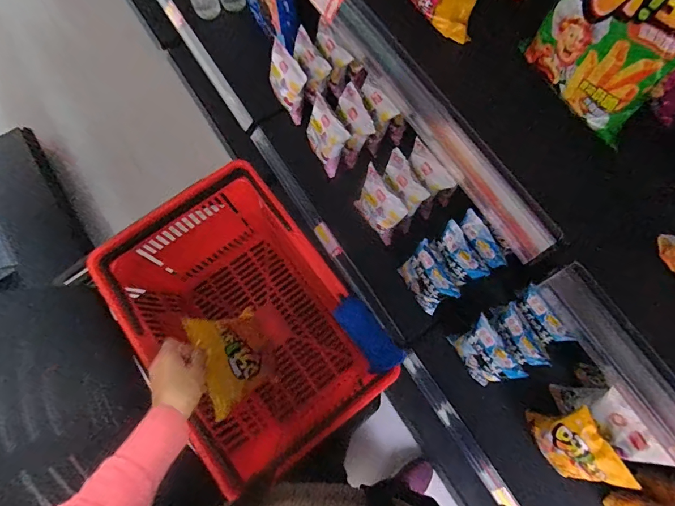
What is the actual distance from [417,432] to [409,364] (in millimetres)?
183

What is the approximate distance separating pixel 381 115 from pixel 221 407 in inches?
27.16

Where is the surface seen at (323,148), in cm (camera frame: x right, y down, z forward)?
(-3.1, -24.3, 95.0)

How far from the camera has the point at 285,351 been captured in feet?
2.865

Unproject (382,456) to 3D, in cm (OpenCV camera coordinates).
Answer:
(13.5, 60.3, 120.0)

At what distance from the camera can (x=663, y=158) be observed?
595 mm

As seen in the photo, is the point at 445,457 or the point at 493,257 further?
the point at 445,457

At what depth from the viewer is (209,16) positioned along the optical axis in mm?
1171

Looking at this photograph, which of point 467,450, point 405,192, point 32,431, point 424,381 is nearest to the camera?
point 32,431

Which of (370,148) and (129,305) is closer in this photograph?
(129,305)

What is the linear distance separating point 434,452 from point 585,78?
95.0 centimetres

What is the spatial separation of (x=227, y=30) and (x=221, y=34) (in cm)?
2.1

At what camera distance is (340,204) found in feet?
3.783

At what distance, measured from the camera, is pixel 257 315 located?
898mm

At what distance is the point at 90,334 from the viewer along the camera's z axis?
0.754m

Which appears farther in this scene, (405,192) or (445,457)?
(445,457)

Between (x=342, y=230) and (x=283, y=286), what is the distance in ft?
1.053

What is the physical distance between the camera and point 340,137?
913 millimetres

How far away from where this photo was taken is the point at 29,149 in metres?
1.385

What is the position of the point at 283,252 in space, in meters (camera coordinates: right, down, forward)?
(-0.120, -0.002, 0.927)

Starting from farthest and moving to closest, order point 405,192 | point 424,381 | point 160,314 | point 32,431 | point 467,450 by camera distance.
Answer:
point 424,381, point 467,450, point 405,192, point 160,314, point 32,431

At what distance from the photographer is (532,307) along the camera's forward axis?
0.805 metres

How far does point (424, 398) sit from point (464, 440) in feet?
0.449
